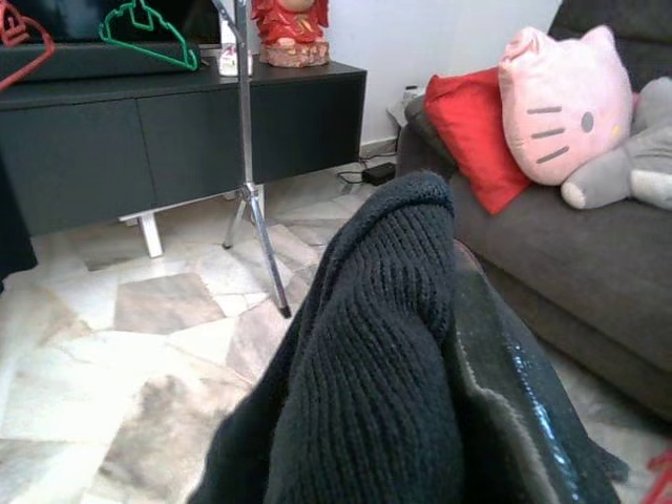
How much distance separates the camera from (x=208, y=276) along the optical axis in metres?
1.295

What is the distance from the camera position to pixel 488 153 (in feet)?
3.177

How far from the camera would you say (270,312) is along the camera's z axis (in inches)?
46.65

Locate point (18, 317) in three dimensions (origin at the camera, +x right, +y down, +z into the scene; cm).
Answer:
(-83.2, 18.7, 109.7)

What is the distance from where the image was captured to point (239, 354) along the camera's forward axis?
1.054 metres

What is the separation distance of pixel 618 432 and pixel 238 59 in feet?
3.909

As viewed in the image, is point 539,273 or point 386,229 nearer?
point 386,229

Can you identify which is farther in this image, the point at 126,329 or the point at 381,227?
the point at 126,329

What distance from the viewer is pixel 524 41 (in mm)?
895

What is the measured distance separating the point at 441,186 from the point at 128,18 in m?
1.392

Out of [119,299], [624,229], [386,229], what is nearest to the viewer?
[386,229]

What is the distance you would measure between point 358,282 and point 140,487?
0.929 metres

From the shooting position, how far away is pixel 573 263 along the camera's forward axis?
0.907m

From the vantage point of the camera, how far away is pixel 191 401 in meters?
0.938

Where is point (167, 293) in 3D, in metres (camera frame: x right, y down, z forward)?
(-0.493, 0.137, 1.218)

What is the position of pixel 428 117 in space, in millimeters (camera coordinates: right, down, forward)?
(219, -316, 1049)

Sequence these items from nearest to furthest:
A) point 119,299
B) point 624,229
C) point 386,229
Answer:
point 386,229 < point 624,229 < point 119,299

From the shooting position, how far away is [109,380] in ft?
3.166

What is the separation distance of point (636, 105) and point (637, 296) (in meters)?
0.490

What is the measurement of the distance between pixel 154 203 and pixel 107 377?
475 millimetres

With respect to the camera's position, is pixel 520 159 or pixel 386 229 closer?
pixel 386 229

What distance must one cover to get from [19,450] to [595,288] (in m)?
1.197

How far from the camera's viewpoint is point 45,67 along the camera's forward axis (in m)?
1.023
